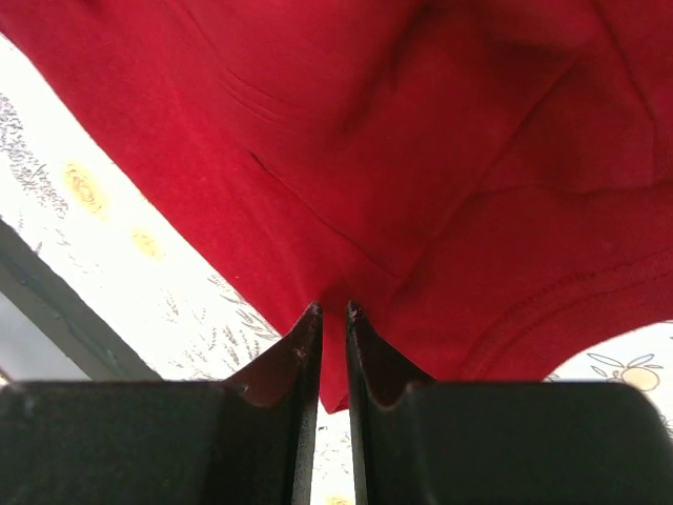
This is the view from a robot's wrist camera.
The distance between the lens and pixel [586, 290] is 12 centimeters.
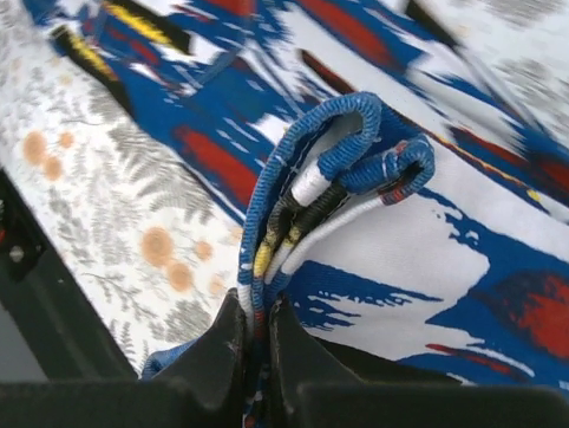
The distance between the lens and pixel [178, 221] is 46 centimeters.
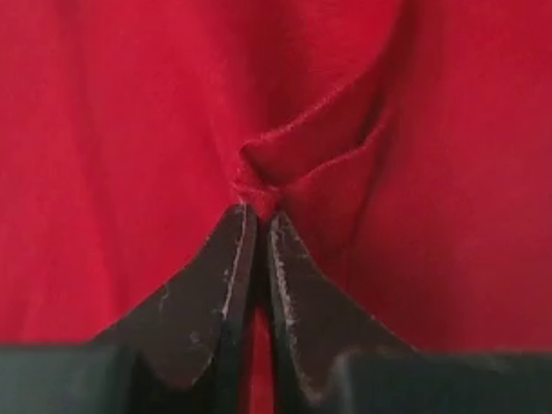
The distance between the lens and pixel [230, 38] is 16 centimeters.
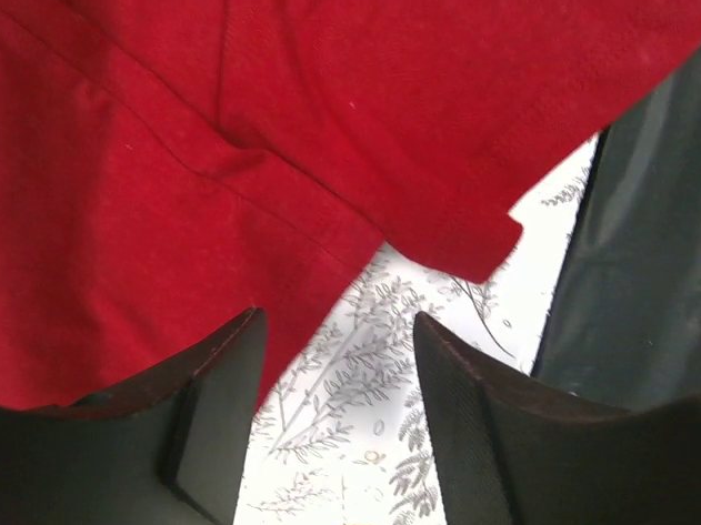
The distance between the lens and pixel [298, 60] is 16 centimeters.
